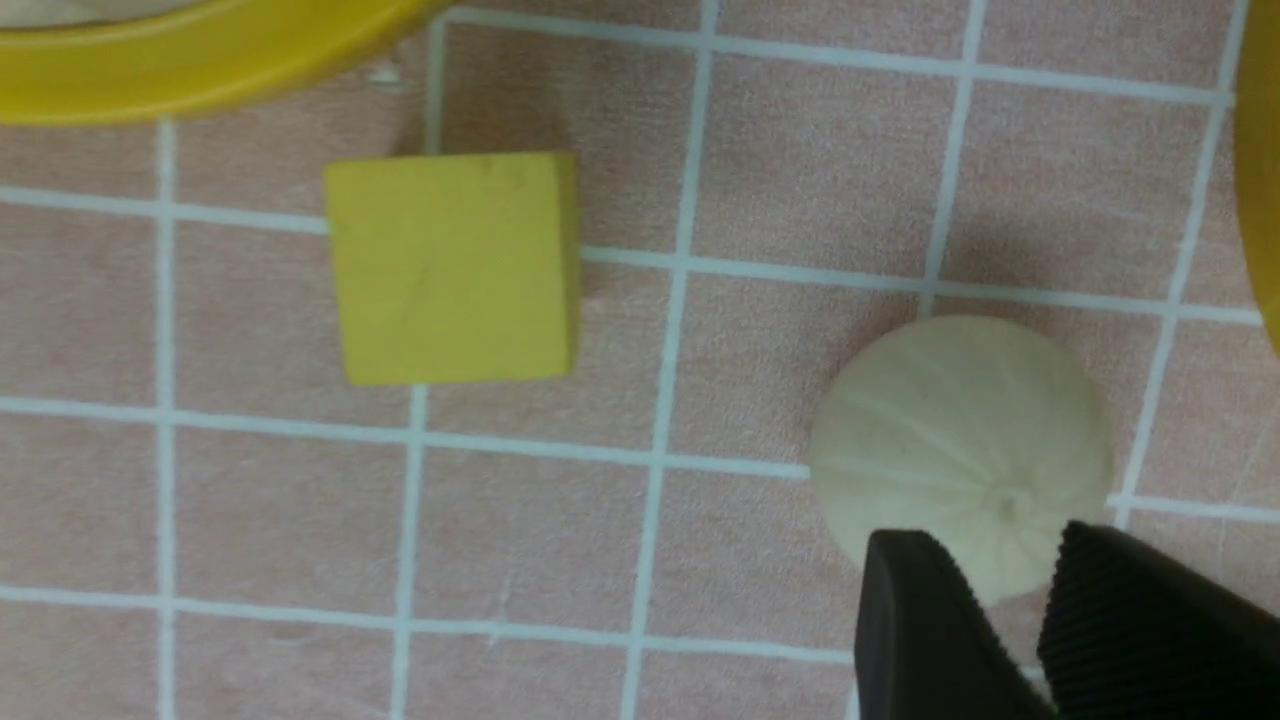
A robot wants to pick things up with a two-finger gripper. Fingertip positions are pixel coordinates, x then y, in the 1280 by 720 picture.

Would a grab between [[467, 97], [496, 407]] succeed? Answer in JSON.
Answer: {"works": true}

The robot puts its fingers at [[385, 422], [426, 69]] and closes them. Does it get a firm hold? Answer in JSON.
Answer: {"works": true}

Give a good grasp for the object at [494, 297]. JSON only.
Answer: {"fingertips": [[319, 262], [642, 254]]}

